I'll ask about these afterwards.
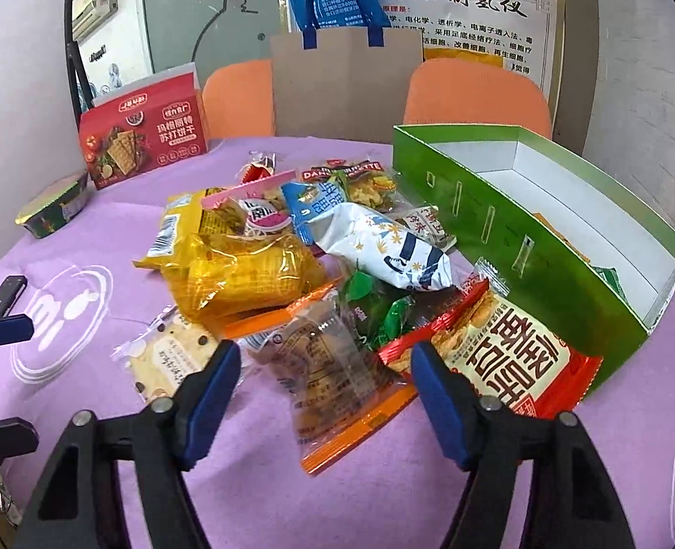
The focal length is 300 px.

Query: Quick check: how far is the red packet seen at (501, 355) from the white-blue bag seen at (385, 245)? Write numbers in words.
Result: three inches
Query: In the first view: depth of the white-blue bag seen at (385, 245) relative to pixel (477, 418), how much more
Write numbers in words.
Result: three inches
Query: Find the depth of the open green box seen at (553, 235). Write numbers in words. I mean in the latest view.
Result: five inches
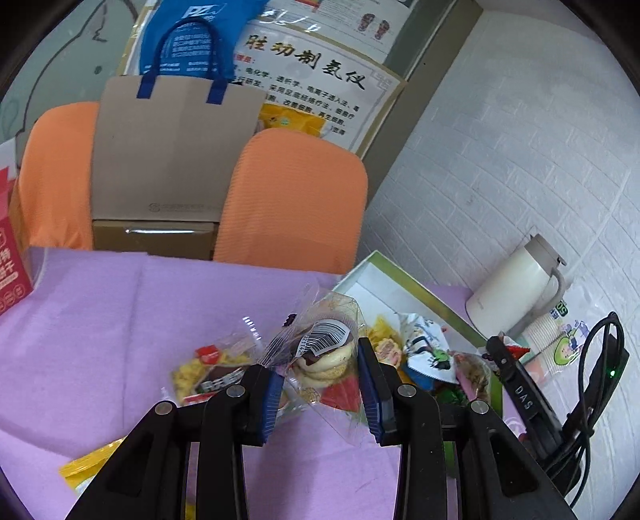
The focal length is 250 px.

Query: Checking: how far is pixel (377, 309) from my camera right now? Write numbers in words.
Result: fifteen inches
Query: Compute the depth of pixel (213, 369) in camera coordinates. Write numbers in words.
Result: seven inches
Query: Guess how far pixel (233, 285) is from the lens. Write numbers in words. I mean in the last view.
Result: twelve inches
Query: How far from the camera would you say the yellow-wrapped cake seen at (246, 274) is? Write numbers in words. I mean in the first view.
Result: six inches
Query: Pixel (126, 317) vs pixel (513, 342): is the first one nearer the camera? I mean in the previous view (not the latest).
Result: no
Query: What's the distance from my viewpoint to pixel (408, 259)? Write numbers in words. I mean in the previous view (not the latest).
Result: six inches
